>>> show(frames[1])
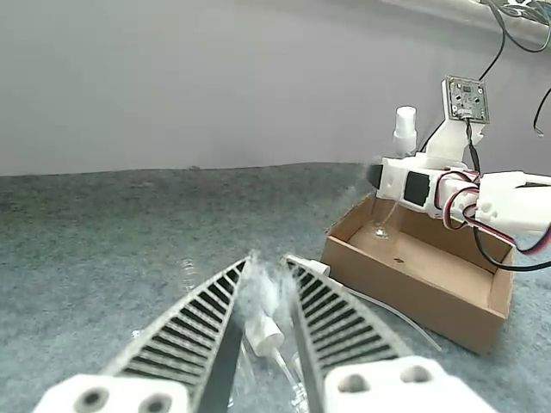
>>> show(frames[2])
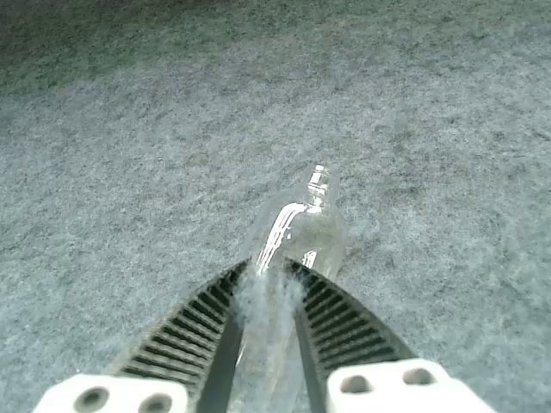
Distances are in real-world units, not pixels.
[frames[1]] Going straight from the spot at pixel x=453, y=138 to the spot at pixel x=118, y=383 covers 12.3 in.
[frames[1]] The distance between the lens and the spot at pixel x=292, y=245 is 15.6 in.
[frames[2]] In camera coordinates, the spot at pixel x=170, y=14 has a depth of 12.5 in.
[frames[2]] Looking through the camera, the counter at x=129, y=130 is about 10.1 in away.
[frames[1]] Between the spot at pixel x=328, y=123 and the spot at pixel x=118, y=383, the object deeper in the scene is the spot at pixel x=328, y=123.
